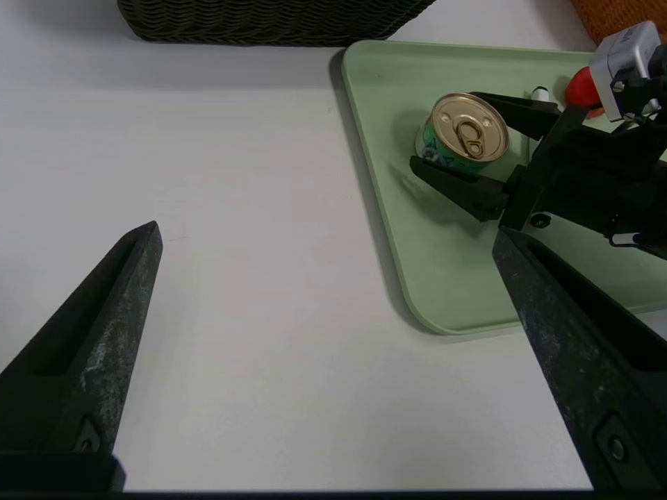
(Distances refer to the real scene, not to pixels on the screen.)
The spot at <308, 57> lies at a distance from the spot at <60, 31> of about 0.200 m.
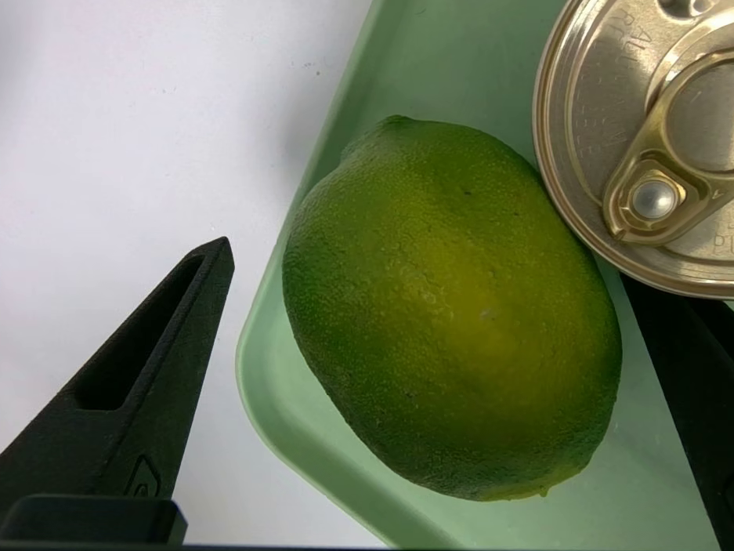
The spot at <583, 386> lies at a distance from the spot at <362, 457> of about 0.113 m.
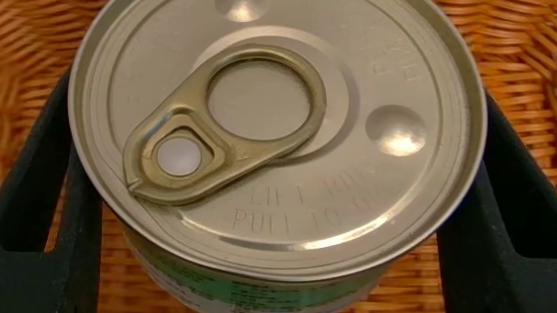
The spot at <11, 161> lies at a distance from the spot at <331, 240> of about 0.206 m.
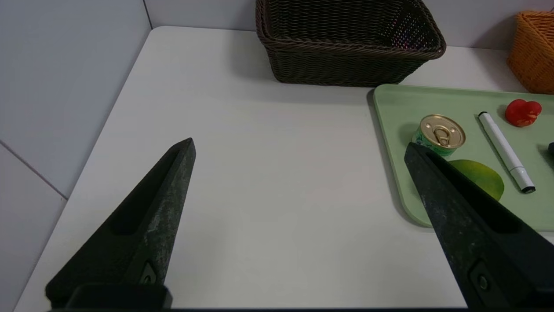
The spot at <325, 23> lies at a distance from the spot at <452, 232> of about 0.557 m.
